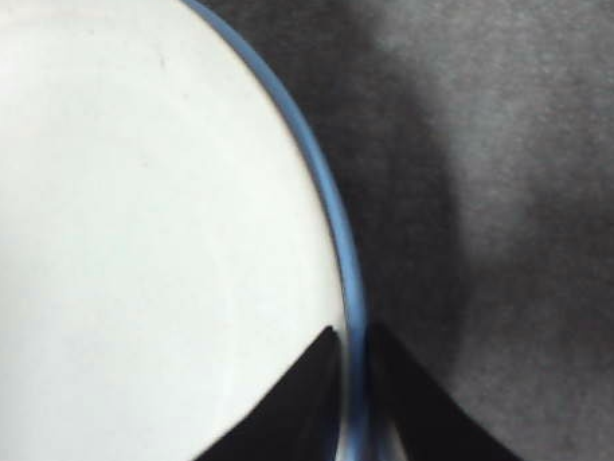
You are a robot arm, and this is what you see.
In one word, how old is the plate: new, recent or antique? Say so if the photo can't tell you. Unknown
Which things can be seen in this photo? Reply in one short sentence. A white plate with a blue rim, a dark grey surface and the black tips of a gripper are in view.
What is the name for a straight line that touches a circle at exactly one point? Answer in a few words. A tangent line
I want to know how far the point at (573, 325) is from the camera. In this image, the depth of the point at (573, 325) is roughly 132 mm.
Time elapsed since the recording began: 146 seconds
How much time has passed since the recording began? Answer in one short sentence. 146 seconds have passed since the recording began.
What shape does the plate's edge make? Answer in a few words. A smooth curve
